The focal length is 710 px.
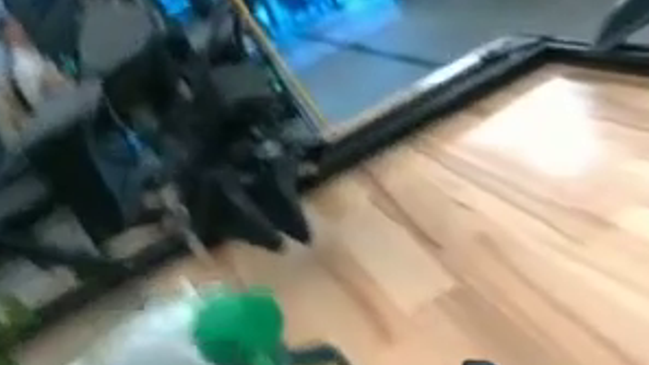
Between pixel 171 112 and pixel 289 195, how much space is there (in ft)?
0.377

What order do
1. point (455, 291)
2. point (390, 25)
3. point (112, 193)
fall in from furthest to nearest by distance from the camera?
point (390, 25) > point (112, 193) > point (455, 291)

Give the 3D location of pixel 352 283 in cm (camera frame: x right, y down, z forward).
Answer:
(2.1, 7.5, 51.9)

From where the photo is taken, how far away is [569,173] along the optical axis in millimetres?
524

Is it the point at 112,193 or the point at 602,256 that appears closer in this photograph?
the point at 602,256

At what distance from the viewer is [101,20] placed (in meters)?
0.559

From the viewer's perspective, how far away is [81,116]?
45.50 inches

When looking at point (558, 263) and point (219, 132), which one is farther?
point (219, 132)

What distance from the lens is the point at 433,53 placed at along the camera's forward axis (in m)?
4.488

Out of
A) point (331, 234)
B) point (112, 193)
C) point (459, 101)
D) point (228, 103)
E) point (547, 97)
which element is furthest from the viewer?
point (112, 193)

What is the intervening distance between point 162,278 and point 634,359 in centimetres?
48.6

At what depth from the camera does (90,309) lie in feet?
2.341

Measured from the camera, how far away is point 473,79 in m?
0.790

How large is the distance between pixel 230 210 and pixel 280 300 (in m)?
0.081

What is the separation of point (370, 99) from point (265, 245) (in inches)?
148.81

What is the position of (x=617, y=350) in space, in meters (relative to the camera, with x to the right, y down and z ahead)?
(0.140, 0.081, 0.337)

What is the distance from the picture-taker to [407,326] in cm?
43.5

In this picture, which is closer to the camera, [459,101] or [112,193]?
[459,101]

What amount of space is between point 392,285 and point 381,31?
5349 millimetres

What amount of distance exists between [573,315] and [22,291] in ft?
2.074

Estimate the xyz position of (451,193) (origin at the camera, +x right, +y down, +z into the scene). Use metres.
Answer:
(0.102, 0.010, 0.583)

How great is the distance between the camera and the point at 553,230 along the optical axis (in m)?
0.464

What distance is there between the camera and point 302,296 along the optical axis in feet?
1.754
